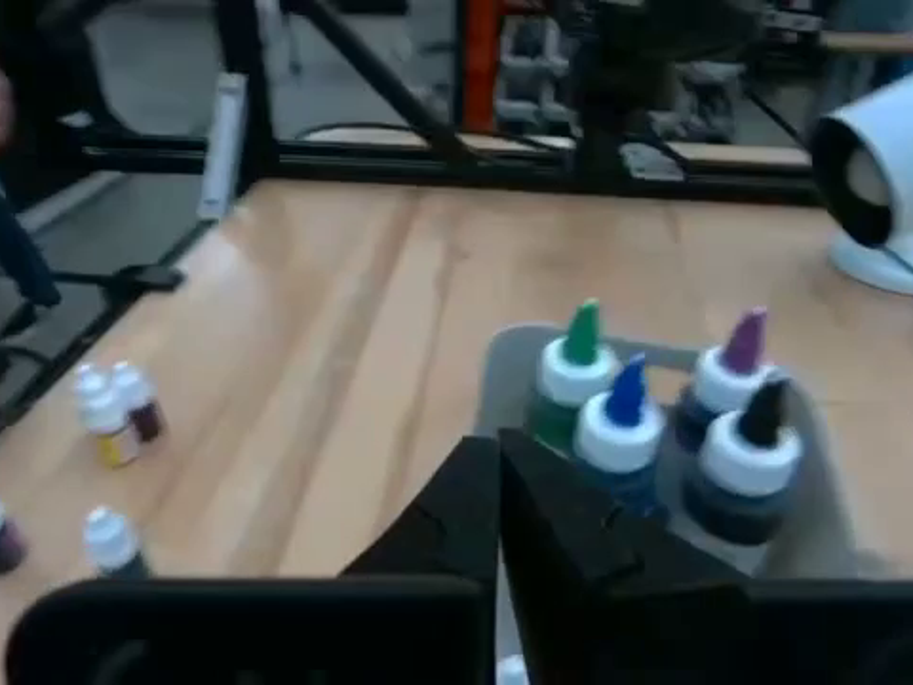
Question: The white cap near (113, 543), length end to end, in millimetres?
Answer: close to 25 millimetres

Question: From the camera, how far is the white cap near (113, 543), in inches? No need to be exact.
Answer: About 10 inches from the camera.

